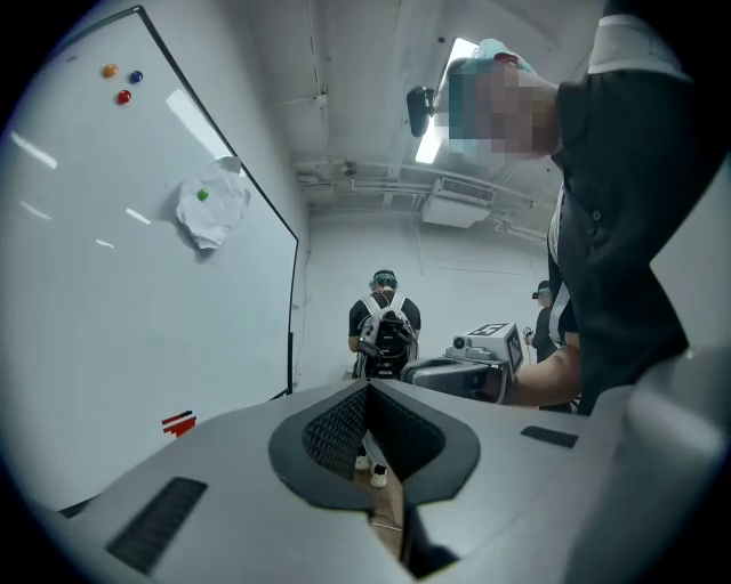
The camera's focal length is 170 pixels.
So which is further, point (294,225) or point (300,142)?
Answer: That would be point (294,225).
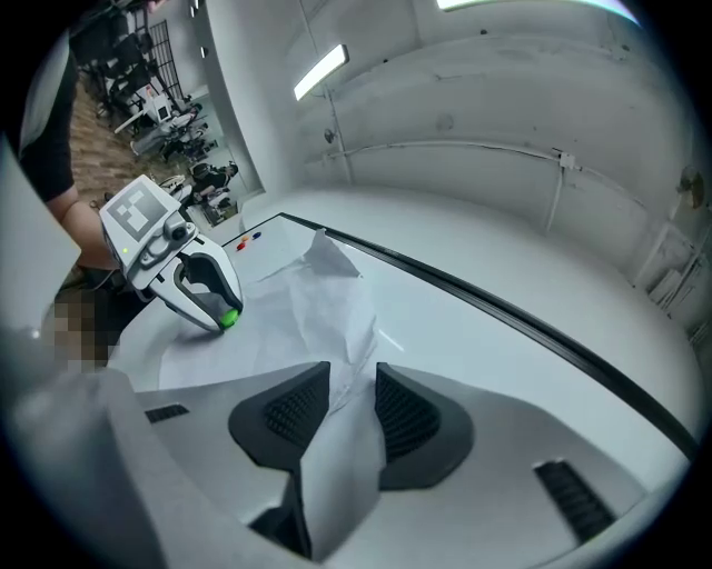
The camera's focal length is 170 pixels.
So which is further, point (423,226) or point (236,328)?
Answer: That would be point (423,226).
